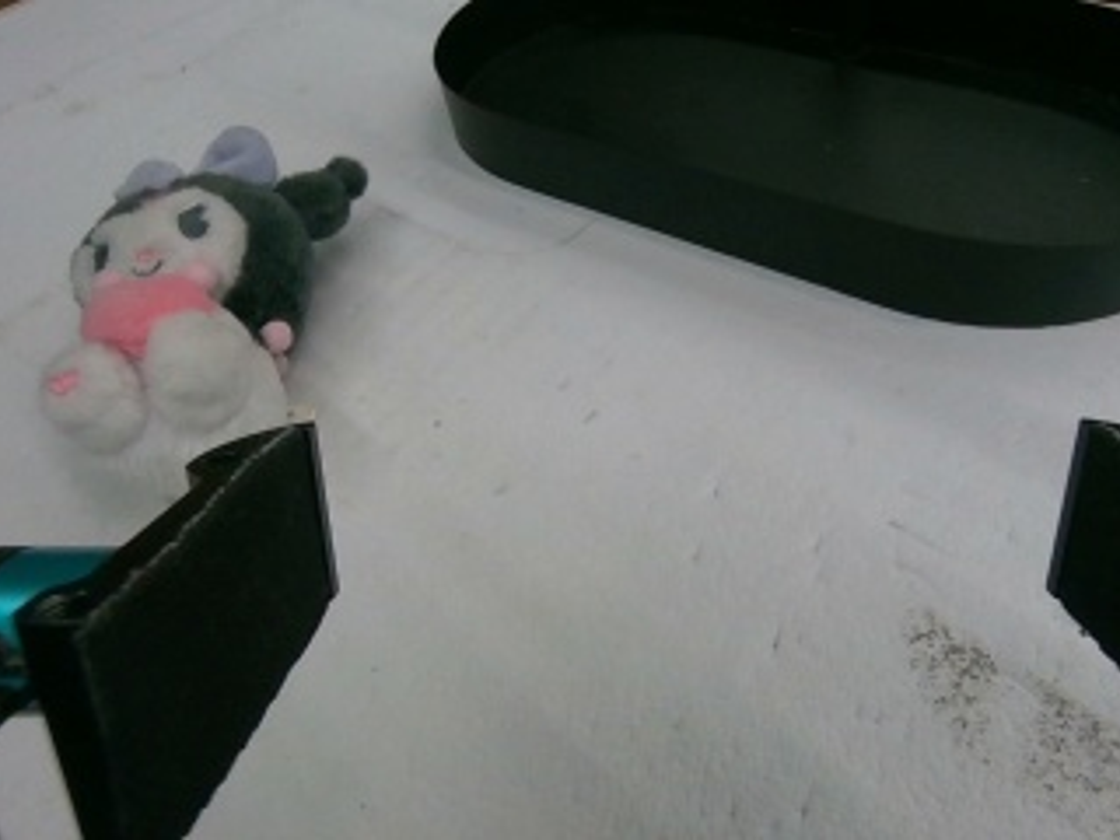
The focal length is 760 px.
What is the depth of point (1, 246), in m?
0.306
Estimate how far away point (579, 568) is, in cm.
18.4
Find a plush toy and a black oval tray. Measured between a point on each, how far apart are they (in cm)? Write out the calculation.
Plush toy: pixel (194, 257), depth ≈ 20.4 cm
Black oval tray: pixel (978, 159), depth ≈ 27.3 cm
Gap across the image ≈ 25.0 cm
Depth gap = 27.3 - 20.4 = 6.9 cm
Total distance = √(gap across the image² + depth gap²) = √(25.0² + 6.9²) = 25.9 cm
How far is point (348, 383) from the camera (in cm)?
23.4
